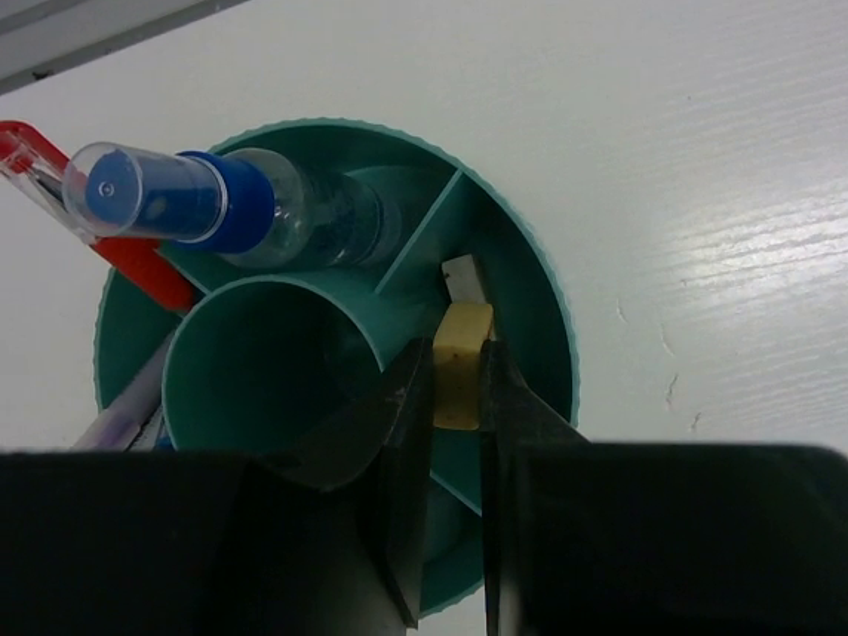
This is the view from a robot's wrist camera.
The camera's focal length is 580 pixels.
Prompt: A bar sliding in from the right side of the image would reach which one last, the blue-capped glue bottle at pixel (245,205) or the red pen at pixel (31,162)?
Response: The red pen.

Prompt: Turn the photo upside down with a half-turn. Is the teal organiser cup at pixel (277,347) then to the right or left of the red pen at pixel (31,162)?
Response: Left.

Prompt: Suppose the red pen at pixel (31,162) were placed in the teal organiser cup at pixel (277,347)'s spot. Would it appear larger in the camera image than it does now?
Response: No.

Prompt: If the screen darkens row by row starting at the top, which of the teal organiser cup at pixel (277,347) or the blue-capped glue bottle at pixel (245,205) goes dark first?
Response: The blue-capped glue bottle.

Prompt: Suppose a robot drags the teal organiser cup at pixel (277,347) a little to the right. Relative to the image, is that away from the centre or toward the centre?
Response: Toward the centre.

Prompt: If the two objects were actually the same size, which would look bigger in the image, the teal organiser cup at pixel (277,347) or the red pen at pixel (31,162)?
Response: The red pen.

